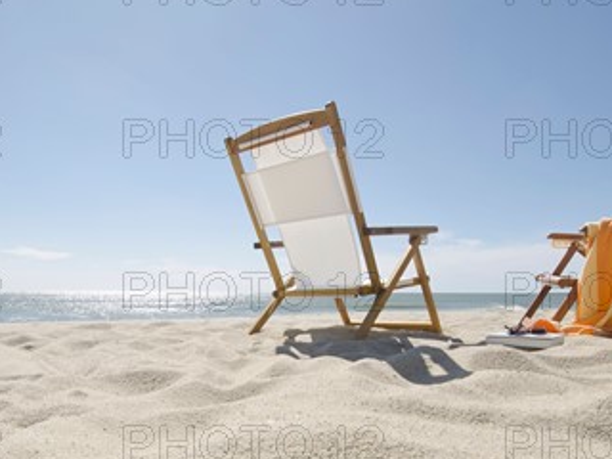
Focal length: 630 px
From where the picture was taken, the chair backrest at pixel (305, 197) is about 8.0 ft away.
From where the picture was taken, the spot at pixel (599, 280) is about 7.8 ft away.
From where the picture was taken, the spot at pixel (305, 190) is about 8.0 ft away.
